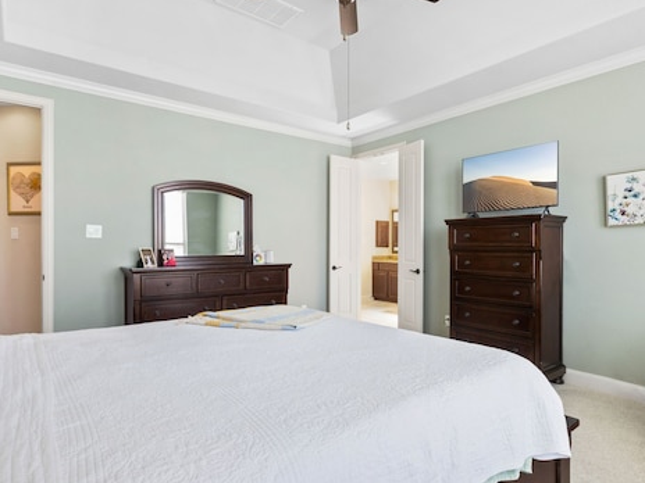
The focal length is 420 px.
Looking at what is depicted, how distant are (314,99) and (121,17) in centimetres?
183

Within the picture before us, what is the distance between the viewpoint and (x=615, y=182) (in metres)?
2.95

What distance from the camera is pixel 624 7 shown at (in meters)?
2.39

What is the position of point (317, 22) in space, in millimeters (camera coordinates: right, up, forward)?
(-26, 1962, 3806)

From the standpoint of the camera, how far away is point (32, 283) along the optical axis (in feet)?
15.6

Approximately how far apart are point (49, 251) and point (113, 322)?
31.5 inches

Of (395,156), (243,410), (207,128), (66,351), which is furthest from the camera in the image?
(395,156)

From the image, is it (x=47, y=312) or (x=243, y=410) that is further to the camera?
(x=47, y=312)

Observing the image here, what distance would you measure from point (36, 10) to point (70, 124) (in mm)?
910

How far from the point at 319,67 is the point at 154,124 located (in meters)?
1.72

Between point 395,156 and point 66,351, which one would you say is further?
point 395,156

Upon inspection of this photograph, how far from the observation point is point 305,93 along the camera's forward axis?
4.44m

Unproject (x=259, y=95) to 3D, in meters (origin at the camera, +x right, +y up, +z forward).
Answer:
(-0.60, 1.45, 4.26)

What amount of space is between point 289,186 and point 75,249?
2.23 m

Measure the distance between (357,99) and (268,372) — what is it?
3596 mm

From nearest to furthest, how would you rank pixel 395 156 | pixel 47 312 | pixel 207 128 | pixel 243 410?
pixel 243 410
pixel 47 312
pixel 207 128
pixel 395 156

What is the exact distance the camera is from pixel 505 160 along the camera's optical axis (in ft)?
11.8

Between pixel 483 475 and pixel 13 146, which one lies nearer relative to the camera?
pixel 483 475

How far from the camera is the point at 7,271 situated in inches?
183

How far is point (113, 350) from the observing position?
1783mm

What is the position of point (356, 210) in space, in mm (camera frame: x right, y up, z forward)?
(464, 405, 5430)

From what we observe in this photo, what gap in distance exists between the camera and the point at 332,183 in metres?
5.24

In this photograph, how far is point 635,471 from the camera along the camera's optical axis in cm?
194
